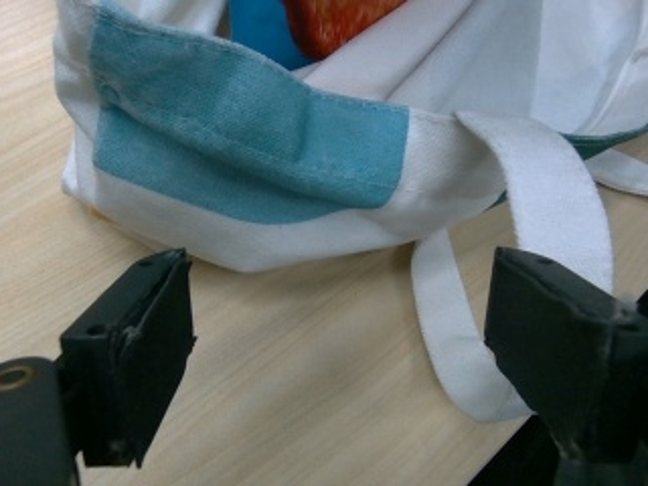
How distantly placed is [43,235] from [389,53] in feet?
0.53

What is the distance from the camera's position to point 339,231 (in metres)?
0.16

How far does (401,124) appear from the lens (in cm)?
13.9

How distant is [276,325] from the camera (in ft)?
0.59

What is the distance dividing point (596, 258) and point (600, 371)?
33 millimetres

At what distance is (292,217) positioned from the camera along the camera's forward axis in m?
0.15

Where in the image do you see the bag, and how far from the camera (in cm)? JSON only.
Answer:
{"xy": [252, 152], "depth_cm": 12.9}

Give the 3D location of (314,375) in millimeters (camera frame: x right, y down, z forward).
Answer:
(-4, 52, 172)

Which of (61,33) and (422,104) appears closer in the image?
(61,33)

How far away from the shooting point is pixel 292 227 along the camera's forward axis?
15.2 centimetres

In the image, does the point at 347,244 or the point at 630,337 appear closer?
the point at 630,337

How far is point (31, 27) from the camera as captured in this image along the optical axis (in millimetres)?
229

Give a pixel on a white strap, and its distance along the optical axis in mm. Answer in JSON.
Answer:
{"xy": [535, 191], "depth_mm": 96}

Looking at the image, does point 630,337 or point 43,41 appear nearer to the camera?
point 630,337

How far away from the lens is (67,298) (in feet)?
0.56

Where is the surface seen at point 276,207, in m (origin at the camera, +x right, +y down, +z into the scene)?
(-0.016, -0.012, 0.146)

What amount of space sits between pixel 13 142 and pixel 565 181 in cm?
22.3

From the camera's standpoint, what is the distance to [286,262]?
163 millimetres
